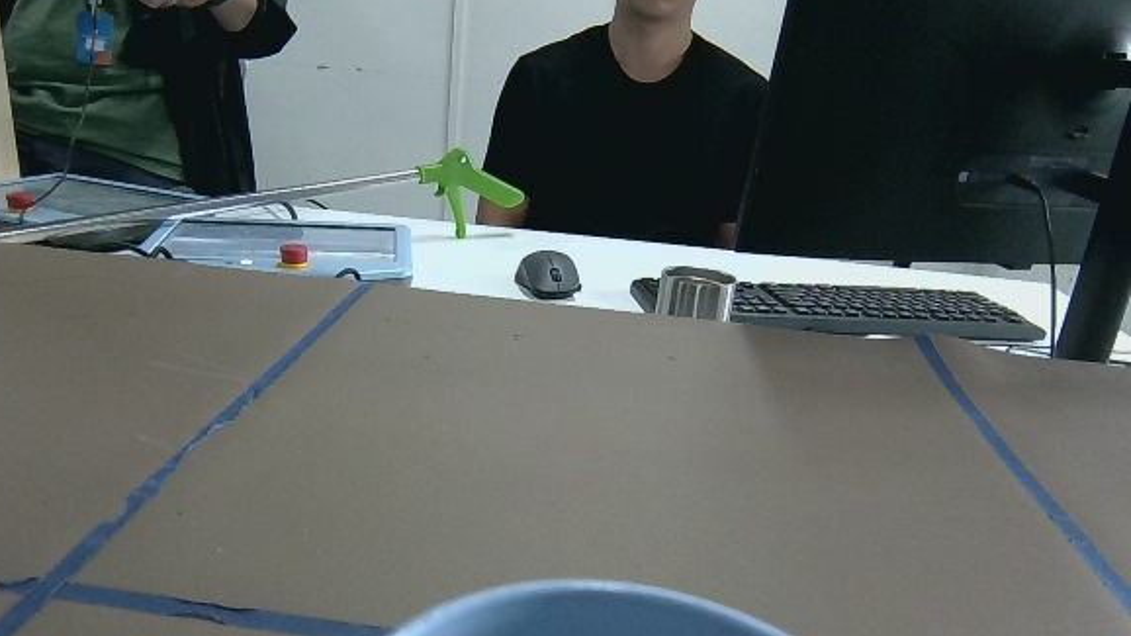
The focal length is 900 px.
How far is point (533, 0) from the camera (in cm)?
237.2
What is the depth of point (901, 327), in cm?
98.3
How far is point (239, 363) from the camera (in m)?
0.52
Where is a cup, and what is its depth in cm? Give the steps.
Position in the image: (689, 292)
Opposite edges: (658, 288), (732, 296)
Apparent size = sqrt((732 - 658)**2 + (296 - 288)**2) = 74 px
True size ~ 5.7 cm
Distance = focal length * true size / apparent size = 900 * 5.7 / 74 = 69.3 cm
